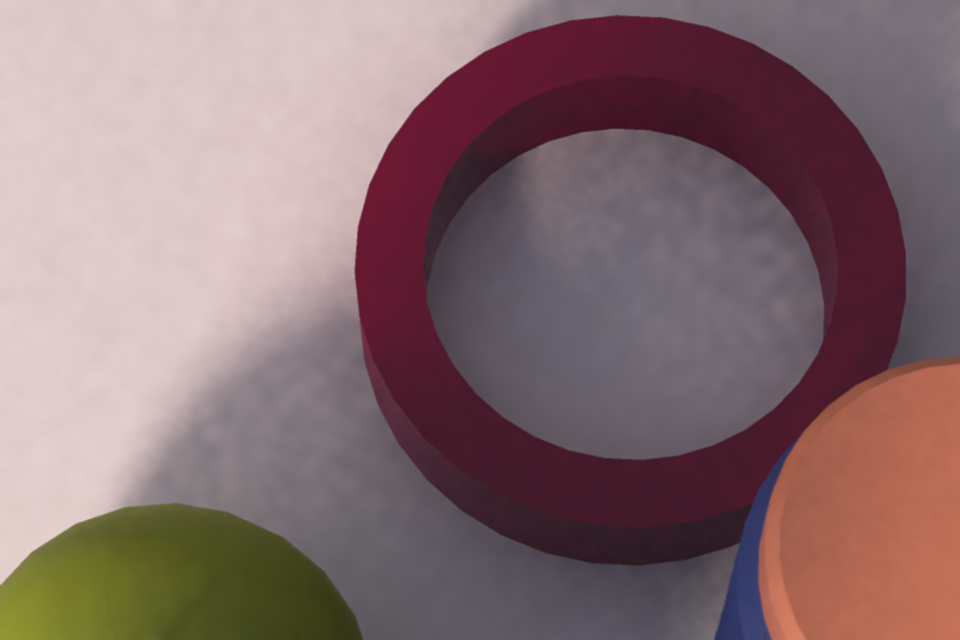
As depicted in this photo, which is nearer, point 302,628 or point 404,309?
point 302,628

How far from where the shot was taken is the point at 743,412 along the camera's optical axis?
57.0 centimetres

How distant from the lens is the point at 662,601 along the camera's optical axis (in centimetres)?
55.7

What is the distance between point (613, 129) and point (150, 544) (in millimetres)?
143

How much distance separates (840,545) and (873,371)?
111 millimetres

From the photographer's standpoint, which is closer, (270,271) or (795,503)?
(795,503)

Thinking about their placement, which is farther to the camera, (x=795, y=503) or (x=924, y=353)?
(x=924, y=353)

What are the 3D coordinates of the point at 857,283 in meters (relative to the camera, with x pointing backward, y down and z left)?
(-0.553, -0.007, -0.069)

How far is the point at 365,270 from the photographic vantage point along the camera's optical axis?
1.819 ft

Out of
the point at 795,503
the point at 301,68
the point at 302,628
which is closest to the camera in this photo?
the point at 795,503

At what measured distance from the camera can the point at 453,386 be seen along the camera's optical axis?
54.6cm

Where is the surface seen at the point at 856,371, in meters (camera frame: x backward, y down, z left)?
(-0.547, 0.009, -0.068)

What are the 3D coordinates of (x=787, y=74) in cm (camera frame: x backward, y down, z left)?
(-56.9, -4.6, -5.8)

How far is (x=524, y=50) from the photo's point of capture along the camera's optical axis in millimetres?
570

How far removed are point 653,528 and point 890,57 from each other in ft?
0.385

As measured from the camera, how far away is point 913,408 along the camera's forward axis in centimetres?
44.8

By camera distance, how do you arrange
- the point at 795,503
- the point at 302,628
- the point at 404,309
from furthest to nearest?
the point at 404,309
the point at 302,628
the point at 795,503

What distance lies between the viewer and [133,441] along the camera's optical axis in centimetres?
56.8

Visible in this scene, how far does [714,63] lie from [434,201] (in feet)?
0.195

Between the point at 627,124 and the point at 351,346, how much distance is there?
0.070 meters

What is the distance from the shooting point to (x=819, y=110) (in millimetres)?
566

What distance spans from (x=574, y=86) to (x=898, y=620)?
165 mm

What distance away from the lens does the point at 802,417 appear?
544 millimetres
